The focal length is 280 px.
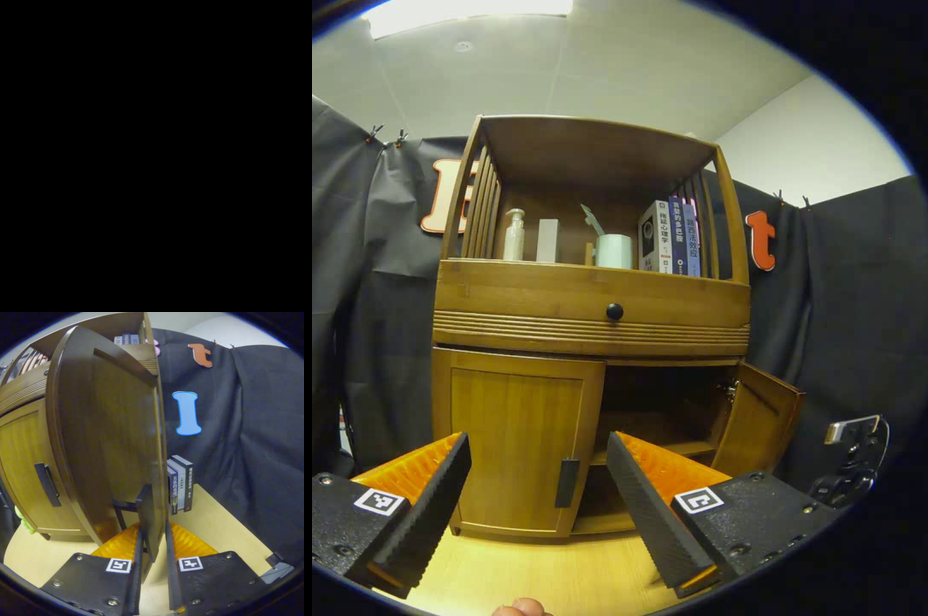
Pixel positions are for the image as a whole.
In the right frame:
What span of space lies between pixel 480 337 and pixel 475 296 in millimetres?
68

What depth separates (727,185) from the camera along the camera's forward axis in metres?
0.494

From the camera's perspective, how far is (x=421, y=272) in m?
0.620

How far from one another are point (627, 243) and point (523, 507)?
62.3cm

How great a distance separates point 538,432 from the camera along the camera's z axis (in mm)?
377

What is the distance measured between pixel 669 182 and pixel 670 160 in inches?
3.92

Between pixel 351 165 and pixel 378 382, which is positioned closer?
pixel 351 165

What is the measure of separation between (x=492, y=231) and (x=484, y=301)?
38.7cm

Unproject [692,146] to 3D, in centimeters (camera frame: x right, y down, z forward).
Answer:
(19.2, -39.1, 49.5)

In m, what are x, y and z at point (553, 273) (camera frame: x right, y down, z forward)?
(-0.090, -0.053, 0.367)

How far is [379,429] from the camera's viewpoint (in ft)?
1.638

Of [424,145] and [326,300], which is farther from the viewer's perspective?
[424,145]

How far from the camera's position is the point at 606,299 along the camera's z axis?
0.383 m

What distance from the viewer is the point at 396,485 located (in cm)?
5.7

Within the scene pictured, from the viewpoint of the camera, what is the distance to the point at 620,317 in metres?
0.384

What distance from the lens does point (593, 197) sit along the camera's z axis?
70.9 centimetres

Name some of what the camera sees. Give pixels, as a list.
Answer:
- bench (540, 573)
